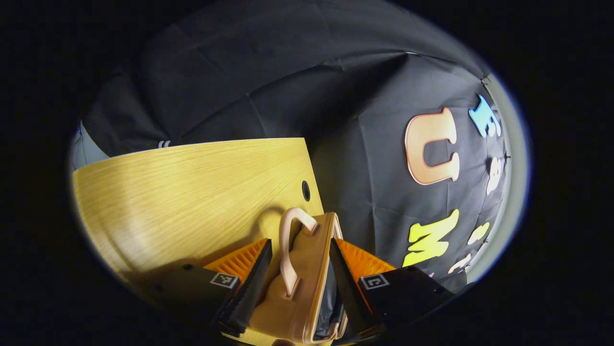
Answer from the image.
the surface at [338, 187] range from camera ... 44.3 centimeters
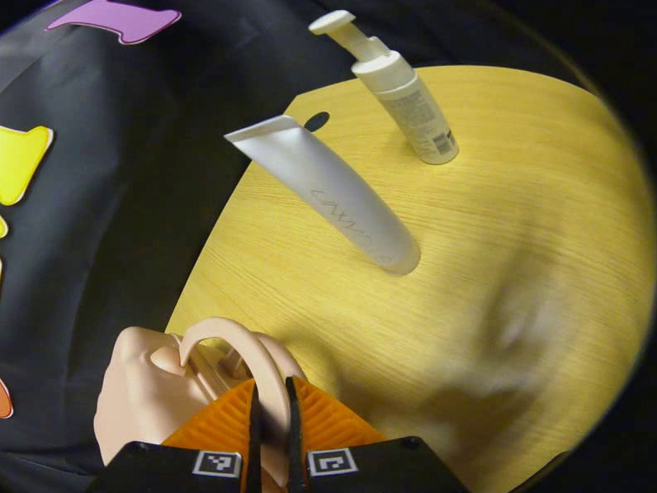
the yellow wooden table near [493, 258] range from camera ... 17.6 centimeters
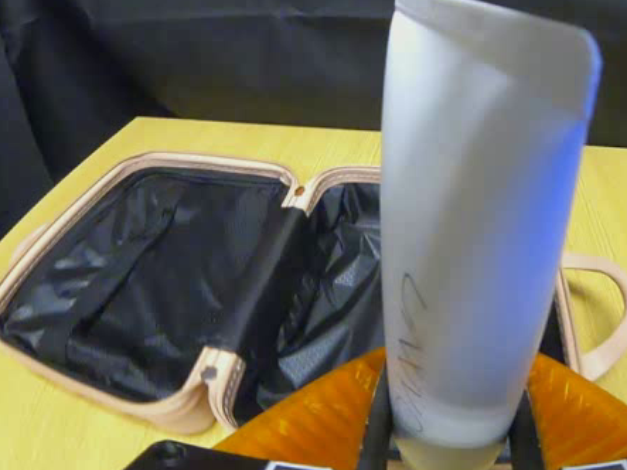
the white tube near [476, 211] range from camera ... 6.2 centimeters
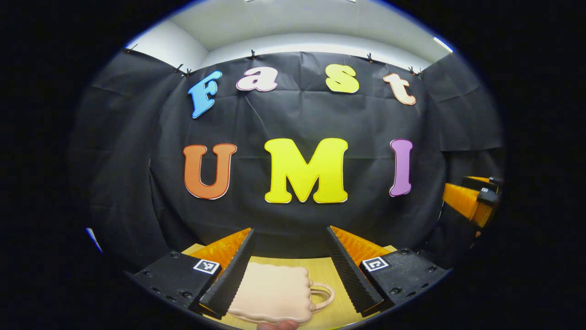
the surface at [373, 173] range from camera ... 47.6 centimeters
